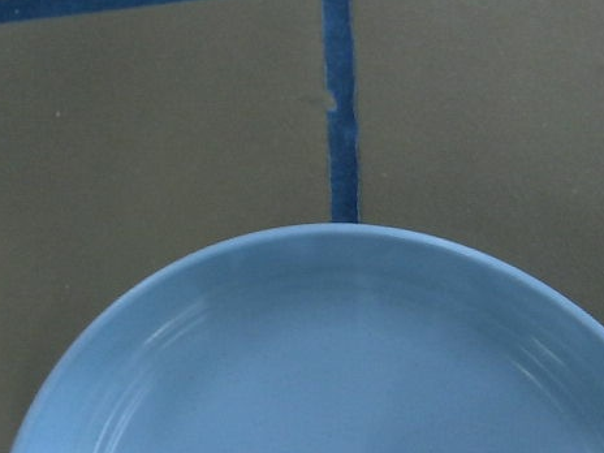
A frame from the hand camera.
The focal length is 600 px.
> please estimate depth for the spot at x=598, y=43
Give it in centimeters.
I'd say 18.6 cm.
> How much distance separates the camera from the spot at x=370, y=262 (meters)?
Its depth is about 0.170 m.
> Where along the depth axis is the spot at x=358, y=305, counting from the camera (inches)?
About 7.1 in.
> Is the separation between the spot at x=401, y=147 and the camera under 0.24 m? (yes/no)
Yes.
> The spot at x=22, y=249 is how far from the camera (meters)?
That's 0.205 m.
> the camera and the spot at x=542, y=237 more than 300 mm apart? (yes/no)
No.
